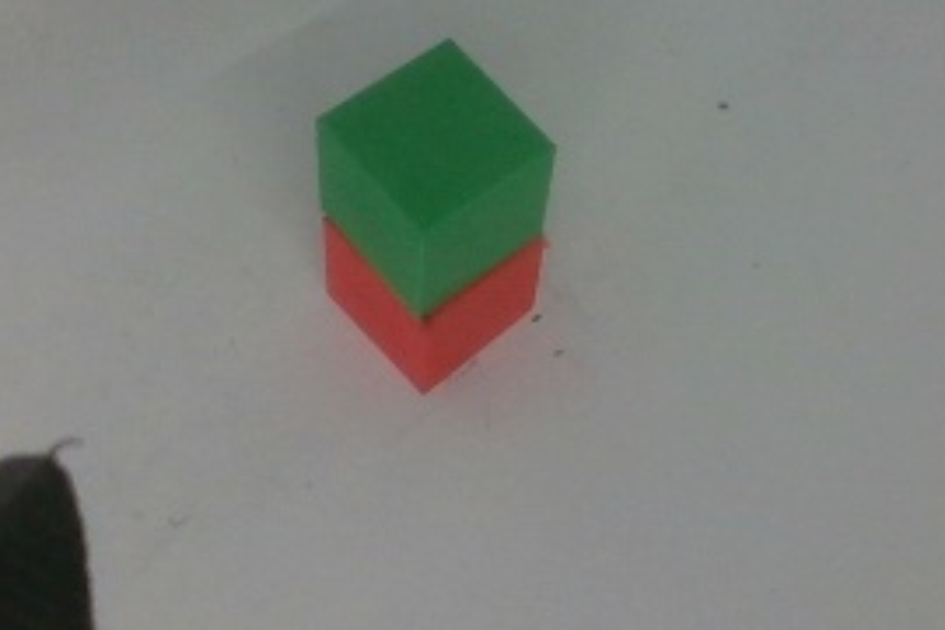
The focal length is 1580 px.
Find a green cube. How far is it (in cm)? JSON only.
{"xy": [435, 155], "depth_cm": 44.4}
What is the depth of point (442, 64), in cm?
46.2
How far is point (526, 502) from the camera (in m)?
0.505
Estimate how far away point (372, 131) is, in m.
0.448
